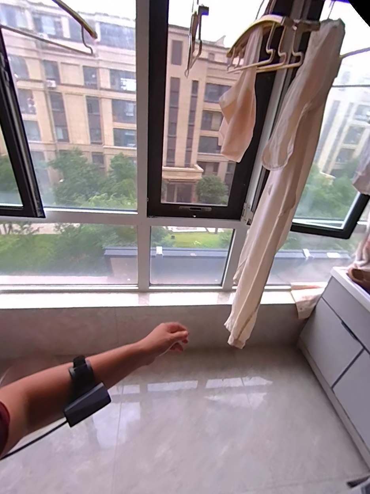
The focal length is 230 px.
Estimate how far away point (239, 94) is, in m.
0.57
